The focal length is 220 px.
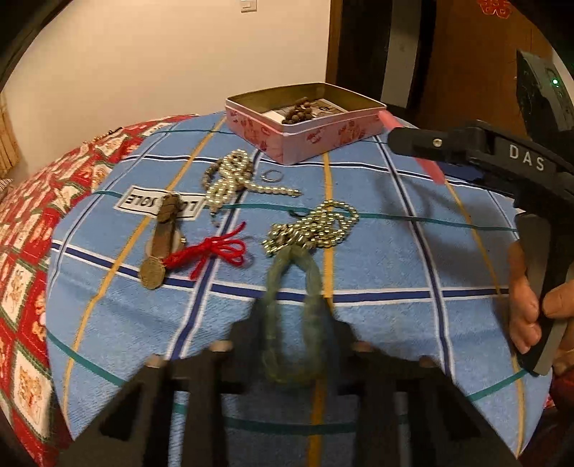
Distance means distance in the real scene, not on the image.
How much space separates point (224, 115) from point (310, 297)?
1.106 feet

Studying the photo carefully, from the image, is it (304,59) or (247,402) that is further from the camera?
(304,59)

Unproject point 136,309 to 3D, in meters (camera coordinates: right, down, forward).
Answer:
(-0.100, 0.040, 0.115)

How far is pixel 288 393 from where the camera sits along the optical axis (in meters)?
0.09

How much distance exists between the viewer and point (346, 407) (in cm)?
8.7

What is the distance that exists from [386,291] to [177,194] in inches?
7.85

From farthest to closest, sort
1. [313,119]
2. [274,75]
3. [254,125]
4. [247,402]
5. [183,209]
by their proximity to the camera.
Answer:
1. [274,75]
2. [254,125]
3. [313,119]
4. [183,209]
5. [247,402]

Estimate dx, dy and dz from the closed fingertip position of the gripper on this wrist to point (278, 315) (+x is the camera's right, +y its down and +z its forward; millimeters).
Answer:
(-6, 4, -8)

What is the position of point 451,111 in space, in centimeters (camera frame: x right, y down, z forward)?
(100.1, -83.7, 88.6)

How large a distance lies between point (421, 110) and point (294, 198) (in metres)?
1.77

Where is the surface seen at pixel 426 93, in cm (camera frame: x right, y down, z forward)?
(101.5, -114.4, 109.7)

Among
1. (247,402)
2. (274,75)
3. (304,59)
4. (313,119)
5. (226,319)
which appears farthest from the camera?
(274,75)

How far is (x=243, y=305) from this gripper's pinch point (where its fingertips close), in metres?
0.03

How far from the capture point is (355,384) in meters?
0.06

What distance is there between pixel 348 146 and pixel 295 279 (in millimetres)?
207

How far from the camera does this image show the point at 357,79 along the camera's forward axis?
6.939 feet

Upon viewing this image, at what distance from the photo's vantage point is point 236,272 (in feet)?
0.46

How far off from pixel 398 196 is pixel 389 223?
0.150ft

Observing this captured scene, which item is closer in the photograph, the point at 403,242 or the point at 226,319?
the point at 226,319

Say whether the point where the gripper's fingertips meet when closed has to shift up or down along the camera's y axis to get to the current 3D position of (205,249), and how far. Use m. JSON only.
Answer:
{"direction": "up", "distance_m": 0.034}

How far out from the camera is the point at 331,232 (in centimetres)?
16.1

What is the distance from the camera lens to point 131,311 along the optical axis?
0.11 m

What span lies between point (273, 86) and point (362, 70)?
1.90 meters

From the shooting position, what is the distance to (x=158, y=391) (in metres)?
0.05

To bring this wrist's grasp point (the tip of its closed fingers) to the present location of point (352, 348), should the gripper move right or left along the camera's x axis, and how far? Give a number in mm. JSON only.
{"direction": "right", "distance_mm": 25}

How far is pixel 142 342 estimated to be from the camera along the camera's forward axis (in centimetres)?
10.1
